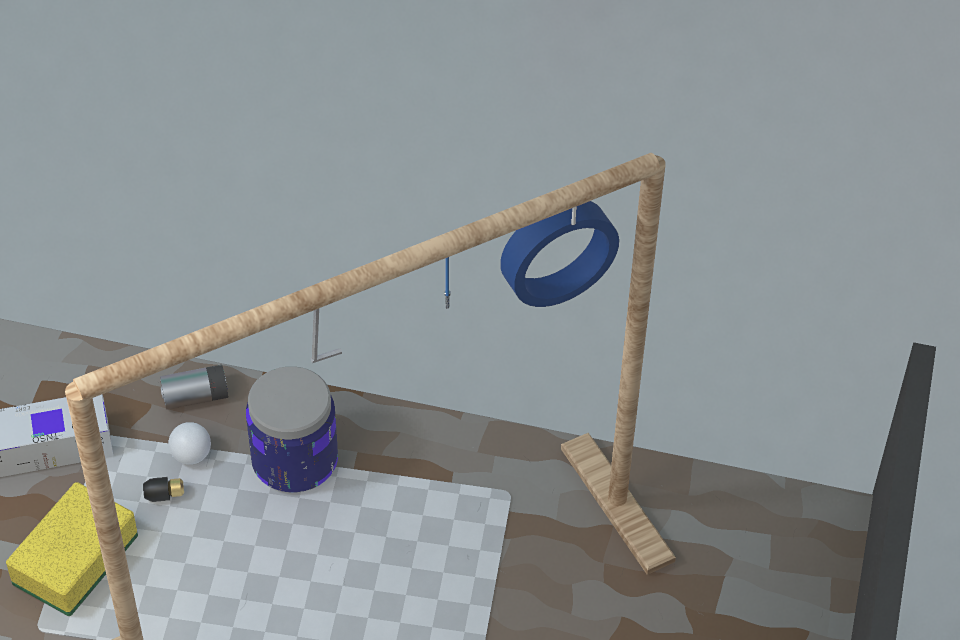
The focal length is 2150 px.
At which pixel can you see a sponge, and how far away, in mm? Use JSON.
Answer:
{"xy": [65, 552], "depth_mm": 1931}

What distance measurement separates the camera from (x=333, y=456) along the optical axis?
6.612 feet

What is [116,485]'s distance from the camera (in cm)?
202.5

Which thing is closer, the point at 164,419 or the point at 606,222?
the point at 606,222

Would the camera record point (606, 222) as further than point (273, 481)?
No

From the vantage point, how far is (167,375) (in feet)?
6.800

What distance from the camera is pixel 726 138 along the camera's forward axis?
351.4 cm

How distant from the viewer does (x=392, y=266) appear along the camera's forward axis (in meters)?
1.579

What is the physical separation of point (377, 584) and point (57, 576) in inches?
11.28

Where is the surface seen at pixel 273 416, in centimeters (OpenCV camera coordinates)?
(-18.8, 8.8, 195.5)

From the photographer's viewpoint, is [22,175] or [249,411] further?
[22,175]

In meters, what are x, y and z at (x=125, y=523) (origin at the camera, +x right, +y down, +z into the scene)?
(-0.322, 0.185, 1.954)

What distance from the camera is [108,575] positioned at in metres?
1.686

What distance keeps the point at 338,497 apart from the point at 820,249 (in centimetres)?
152.6

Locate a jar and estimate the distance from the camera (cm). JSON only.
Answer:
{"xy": [292, 429], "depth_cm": 194.7}

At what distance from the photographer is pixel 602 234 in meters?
1.710

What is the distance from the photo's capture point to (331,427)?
77.95 inches

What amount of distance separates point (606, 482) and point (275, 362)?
4.147 feet

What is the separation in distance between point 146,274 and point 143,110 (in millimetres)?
356
